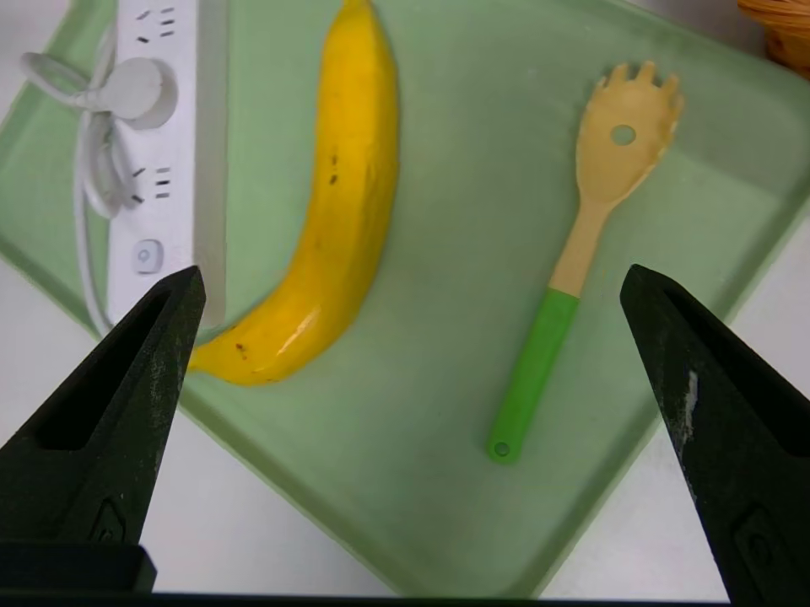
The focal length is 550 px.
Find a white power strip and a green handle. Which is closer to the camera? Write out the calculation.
White power strip: pixel (166, 228), depth ≈ 26.1 cm
Green handle: pixel (552, 323), depth ≈ 22.6 cm
Compare the depths: 22.6 < 26.1
Answer: green handle
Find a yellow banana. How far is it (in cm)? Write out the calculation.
Location: (305, 314)
Endpoints: (254, 384), (392, 57)
Size in the image = √((392 − 254)² + (384 − 57)²) = 355 px
Real size ≈ 16.1 cm
Distance = focal length × real size / size in the image = 550 × 16.1 / 355 = 24.9 cm
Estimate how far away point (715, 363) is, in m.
0.09
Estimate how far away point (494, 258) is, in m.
0.25
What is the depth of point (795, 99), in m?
0.22
